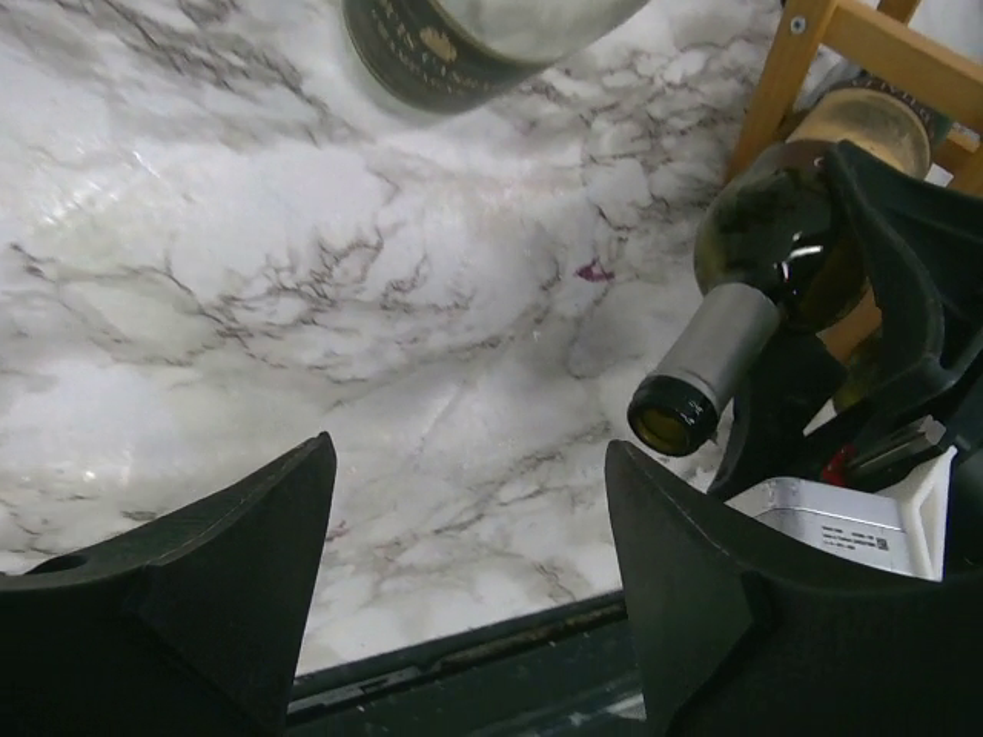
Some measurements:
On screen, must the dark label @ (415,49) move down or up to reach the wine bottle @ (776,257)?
Down.
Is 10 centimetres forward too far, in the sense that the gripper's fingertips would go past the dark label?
No.
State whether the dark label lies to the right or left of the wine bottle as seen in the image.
Left.
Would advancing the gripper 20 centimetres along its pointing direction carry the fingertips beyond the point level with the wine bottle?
Yes.
